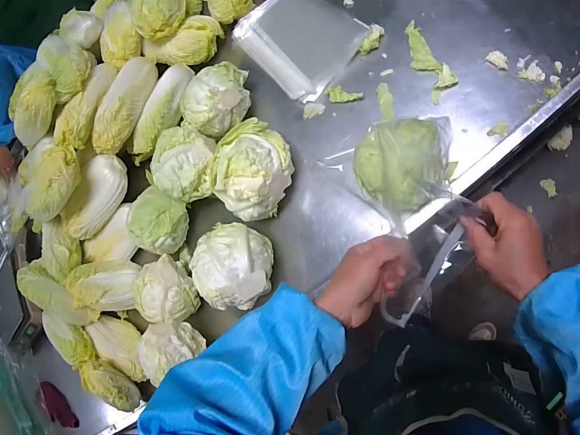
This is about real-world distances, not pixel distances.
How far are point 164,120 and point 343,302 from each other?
538mm

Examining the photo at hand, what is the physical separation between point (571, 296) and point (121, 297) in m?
0.705

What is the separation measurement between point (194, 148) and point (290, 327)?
0.378 m

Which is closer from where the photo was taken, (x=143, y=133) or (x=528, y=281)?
(x=528, y=281)

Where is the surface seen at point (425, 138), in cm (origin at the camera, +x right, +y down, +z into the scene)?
(17.5, -10.3, 44.1)

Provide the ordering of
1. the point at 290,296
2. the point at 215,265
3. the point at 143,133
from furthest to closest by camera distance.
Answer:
the point at 143,133
the point at 215,265
the point at 290,296

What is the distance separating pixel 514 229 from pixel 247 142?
15.80 inches

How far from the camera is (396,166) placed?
17.02 inches

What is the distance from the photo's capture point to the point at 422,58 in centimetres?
54.9

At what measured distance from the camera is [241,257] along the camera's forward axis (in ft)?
1.725

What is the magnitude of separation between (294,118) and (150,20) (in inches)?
15.05

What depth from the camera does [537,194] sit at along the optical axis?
1.067 metres

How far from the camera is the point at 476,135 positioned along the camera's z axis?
0.505m

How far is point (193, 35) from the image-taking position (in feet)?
2.211

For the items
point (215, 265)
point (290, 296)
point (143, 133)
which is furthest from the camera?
point (143, 133)

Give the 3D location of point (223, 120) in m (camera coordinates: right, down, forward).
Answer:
(-0.122, -0.164, 0.612)

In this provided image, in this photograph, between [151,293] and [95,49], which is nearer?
[151,293]

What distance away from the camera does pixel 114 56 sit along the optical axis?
2.243ft

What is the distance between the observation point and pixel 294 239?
614mm

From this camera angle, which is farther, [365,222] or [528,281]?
[365,222]

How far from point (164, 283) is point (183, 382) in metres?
0.290

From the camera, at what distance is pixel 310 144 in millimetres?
631

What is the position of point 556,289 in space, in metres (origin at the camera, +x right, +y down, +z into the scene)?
(0.239, 0.077, 0.266)
